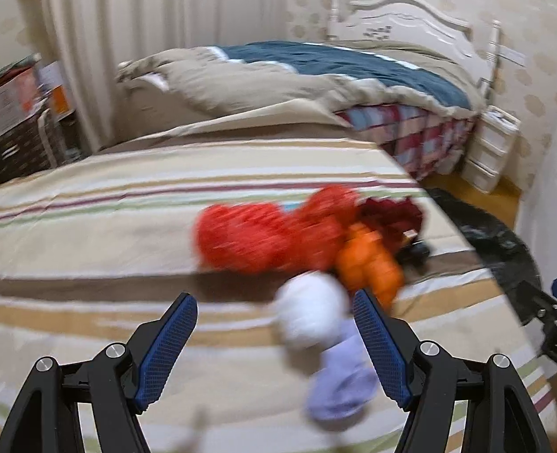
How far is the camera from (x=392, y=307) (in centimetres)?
19.0

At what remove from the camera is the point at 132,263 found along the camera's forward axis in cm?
21.3

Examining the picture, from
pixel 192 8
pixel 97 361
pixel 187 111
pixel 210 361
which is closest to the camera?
pixel 97 361

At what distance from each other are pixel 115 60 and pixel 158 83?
3.498 ft

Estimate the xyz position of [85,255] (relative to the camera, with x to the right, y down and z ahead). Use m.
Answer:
(-0.186, 0.028, 0.214)

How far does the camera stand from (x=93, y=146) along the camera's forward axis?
152.0 cm

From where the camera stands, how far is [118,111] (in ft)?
5.103

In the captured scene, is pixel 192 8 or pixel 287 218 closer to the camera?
pixel 287 218

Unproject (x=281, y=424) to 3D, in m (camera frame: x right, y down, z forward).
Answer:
(0.003, 0.116, 0.128)

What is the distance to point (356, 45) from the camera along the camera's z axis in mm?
1773

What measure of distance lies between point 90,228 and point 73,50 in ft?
5.787

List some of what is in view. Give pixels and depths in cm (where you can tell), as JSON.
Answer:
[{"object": "striped tablecloth", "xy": [94, 239], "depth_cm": 23.0}, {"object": "white ball", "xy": [311, 318], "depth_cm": 15.2}, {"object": "red-orange mesh", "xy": [244, 239]}, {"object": "dark rack", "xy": [1, 115]}]

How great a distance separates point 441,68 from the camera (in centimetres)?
130.3

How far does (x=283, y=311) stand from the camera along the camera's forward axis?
0.161 metres

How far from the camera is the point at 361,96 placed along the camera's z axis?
569mm

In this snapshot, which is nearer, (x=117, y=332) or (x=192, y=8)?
(x=117, y=332)

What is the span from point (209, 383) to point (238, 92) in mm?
525

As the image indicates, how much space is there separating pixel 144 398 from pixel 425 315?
0.199 metres
